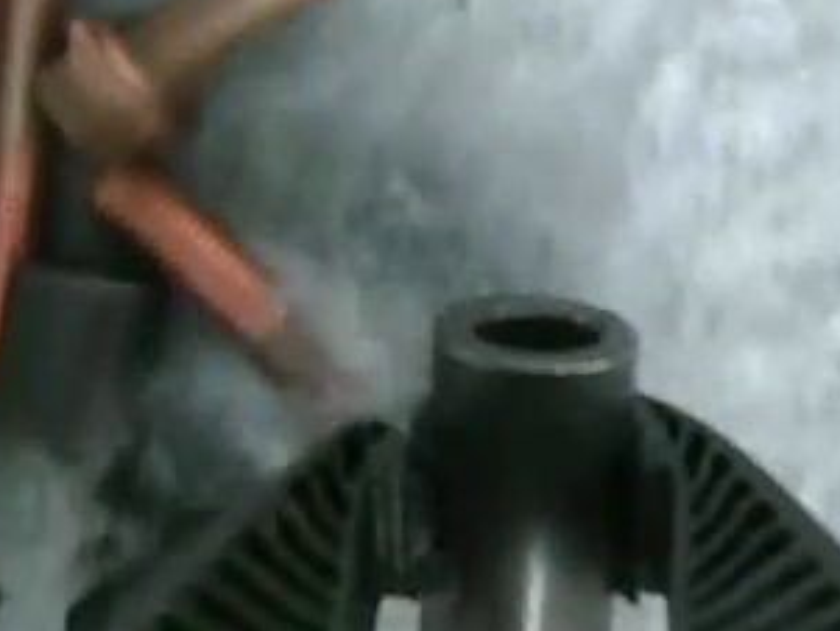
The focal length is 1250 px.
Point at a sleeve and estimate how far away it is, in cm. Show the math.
Location: (512, 596)
Endpoints: (431, 513), (645, 501)
Size in the image = sqrt((645 - 431)^2 + (513 - 501)^2) = 214 px
Physical size: about 2.0 cm
Distance = focal length * physical size / size in the image = 1250 * 2.0 / 214 = 11.7 cm
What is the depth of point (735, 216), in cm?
14.9
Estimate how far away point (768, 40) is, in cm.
15.0
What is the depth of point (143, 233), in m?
0.148
